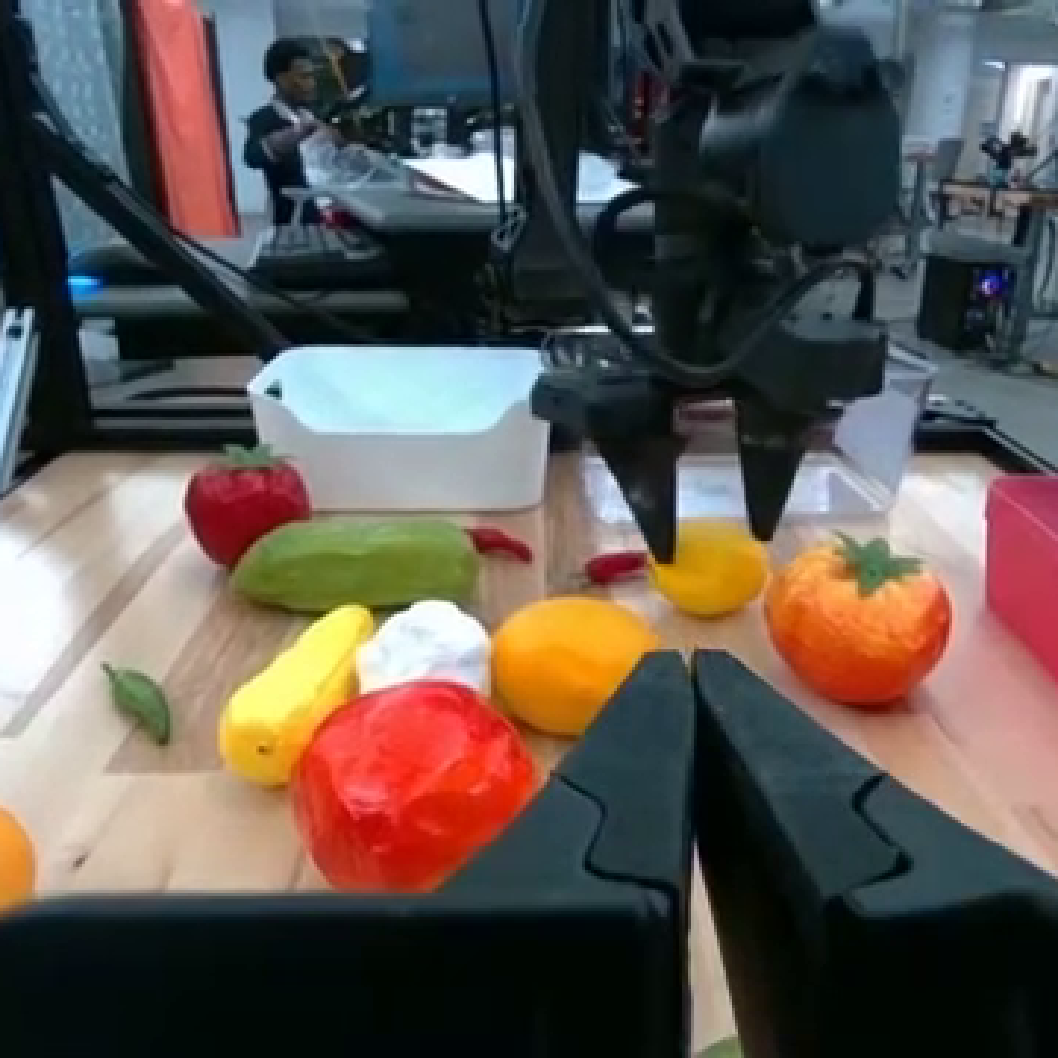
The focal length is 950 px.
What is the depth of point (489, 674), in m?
0.388
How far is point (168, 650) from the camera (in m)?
0.457
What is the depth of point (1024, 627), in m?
0.482
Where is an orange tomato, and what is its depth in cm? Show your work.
Pixel: (856, 603)
Opposite edges: (798, 557), (921, 680)
Size in pixels = √((921 − 798)² + (680 − 557)²) = 174 px
Actual size ≈ 7.4 cm
Depth = focal length × actual size / size in pixels = 950 × 7.4 / 174 = 40.4 cm
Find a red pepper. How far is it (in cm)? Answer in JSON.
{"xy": [515, 553], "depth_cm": 56.5}
